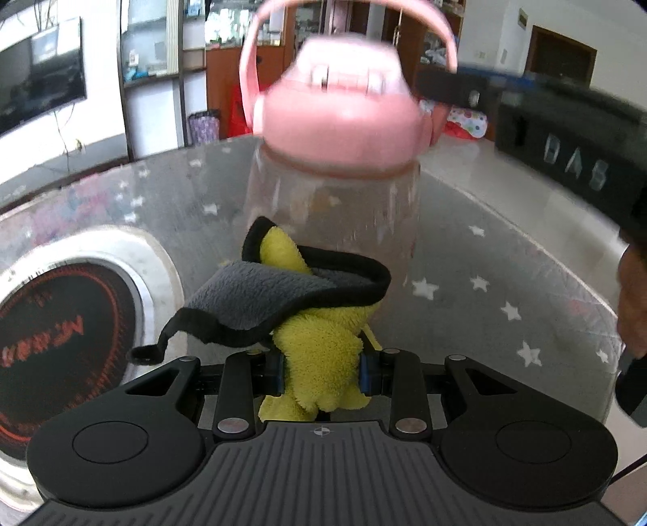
the depth at the bench seen at (485, 259)?
a. 15.4 cm
b. 48.0 cm
c. 32.9 cm
d. 22.5 cm
c.
what depth is the cloth seen at (320, 348) at
a. 10.3 cm
b. 17.3 cm
c. 29.3 cm
d. 49.6 cm
a.
distance from the cloth seen at (320, 348) to the point at (393, 21)?
a. 550.4 cm
b. 1133.7 cm
c. 267.2 cm
d. 2335.2 cm
a.
I need to know which is nearer the camera, the point at (419, 346) or the point at (570, 217).
a. the point at (570, 217)
b. the point at (419, 346)
b.
Looking at this photo, what's the depth of the point at (393, 21)?
a. 365.3 cm
b. 181.4 cm
a.
Which is nearest the camera out of the point at (109, 97) and the point at (89, 305)?
a. the point at (89, 305)
b. the point at (109, 97)
a.
What's the camera's distance to the point at (543, 367)?
a. 10.7 cm
b. 21.9 cm
b.
